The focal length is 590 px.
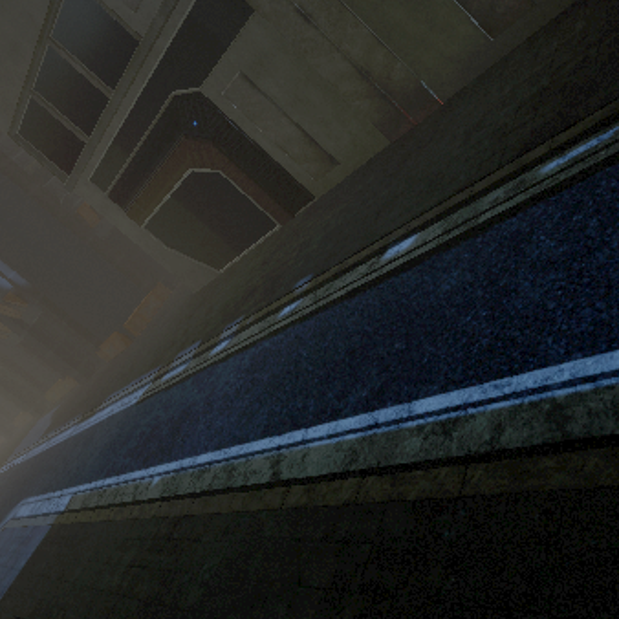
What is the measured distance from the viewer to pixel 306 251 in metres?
13.3

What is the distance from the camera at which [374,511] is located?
537 centimetres

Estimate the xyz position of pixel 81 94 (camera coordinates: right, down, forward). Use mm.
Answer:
(-7142, -6730, 17217)

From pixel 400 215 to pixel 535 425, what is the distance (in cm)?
593

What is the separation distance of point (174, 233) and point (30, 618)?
41.5 feet

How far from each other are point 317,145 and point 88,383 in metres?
21.1

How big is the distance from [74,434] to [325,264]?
15.5m

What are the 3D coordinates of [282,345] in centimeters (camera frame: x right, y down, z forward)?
(-50, 60, 1032)

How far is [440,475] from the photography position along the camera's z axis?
5.00 meters

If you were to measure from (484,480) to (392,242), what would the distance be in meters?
5.52

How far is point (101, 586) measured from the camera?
9.17 meters

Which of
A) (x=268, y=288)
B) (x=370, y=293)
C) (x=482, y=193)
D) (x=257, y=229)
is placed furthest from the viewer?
(x=257, y=229)

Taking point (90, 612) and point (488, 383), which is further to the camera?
point (90, 612)

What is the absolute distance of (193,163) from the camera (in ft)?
56.6

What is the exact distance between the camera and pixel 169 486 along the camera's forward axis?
9925 millimetres

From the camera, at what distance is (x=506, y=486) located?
441cm

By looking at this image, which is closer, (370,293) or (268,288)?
(370,293)

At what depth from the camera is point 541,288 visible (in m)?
5.71

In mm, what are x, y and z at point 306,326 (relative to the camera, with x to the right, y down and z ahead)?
(-87, 270, 10004)

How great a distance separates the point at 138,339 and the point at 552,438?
2416 cm

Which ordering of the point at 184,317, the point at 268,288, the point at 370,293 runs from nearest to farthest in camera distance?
the point at 370,293, the point at 268,288, the point at 184,317

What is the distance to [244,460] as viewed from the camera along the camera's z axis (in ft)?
27.1

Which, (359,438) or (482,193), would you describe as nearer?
(359,438)
